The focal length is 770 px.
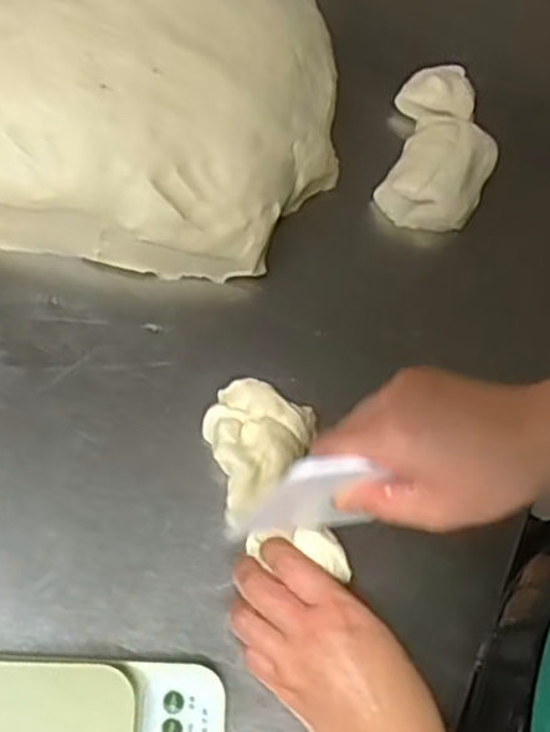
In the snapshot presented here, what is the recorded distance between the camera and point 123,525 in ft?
1.64

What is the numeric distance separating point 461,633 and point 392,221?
1.019 feet

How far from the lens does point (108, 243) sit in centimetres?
55.9

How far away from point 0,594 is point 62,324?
19.6 cm

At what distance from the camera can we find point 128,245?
558 mm

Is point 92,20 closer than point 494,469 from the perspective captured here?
No

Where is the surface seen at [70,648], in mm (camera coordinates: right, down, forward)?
(-128, 176, 465)

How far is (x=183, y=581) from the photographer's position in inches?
19.34

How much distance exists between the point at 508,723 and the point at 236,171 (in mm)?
379

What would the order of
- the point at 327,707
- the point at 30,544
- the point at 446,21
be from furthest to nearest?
the point at 446,21
the point at 30,544
the point at 327,707

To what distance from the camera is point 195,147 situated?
0.53 meters

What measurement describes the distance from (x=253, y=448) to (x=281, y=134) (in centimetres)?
23.3

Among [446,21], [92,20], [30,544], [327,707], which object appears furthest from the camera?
[446,21]

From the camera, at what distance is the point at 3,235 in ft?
1.87

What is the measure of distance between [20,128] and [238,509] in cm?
29.6

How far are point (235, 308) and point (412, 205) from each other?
15.7 cm

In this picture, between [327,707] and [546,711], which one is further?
[327,707]

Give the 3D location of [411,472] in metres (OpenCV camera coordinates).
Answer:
(0.064, 0.051, 0.370)

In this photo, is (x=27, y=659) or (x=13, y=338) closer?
(x=27, y=659)

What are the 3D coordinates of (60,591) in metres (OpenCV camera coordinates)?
(-0.137, 0.144, 0.479)

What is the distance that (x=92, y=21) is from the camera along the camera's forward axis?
54.5cm

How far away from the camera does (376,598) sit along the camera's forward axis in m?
0.52

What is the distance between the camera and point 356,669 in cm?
41.5
